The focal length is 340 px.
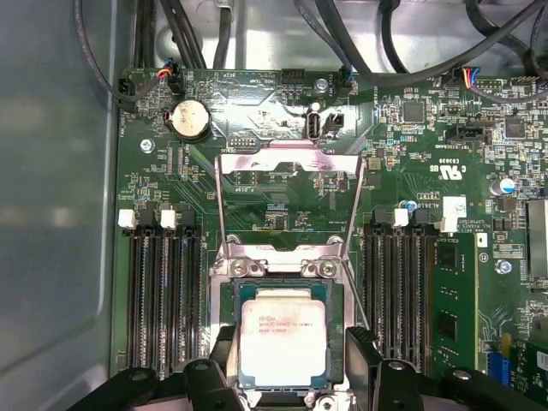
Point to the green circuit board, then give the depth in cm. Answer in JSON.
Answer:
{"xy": [411, 171], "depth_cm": 18.6}

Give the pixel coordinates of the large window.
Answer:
(288, 161)

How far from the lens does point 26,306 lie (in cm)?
11.8

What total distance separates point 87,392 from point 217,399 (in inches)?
4.38

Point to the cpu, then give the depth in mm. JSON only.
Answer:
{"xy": [282, 330], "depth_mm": 172}

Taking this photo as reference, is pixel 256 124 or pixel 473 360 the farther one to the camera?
pixel 256 124

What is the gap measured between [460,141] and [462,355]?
11.2 cm

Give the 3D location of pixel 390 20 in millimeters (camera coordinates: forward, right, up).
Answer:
(197, 69, 111)

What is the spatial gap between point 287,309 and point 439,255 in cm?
8.1

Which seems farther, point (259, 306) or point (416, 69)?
point (416, 69)

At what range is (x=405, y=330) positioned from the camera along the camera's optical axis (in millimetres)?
178

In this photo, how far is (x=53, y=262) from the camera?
0.133m

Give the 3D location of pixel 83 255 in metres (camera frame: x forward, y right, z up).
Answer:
(0.156, -0.087, -0.021)

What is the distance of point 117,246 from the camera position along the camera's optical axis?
0.179 metres

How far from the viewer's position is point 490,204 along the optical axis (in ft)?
0.610

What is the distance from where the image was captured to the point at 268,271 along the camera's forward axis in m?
0.176

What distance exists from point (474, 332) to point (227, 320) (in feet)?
0.381

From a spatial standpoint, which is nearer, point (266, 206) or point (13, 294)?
point (13, 294)

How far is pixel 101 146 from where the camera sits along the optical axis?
0.171m

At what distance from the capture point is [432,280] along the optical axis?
175mm
